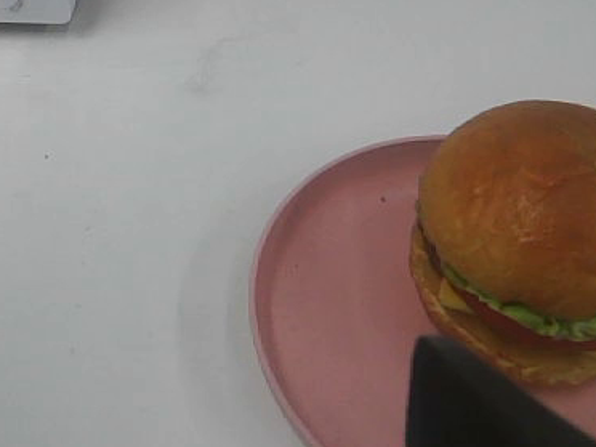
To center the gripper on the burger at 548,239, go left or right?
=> right
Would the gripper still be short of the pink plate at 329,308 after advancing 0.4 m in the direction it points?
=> no
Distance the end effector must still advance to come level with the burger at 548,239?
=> approx. 17.4 cm
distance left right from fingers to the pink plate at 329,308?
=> right 7.5 cm
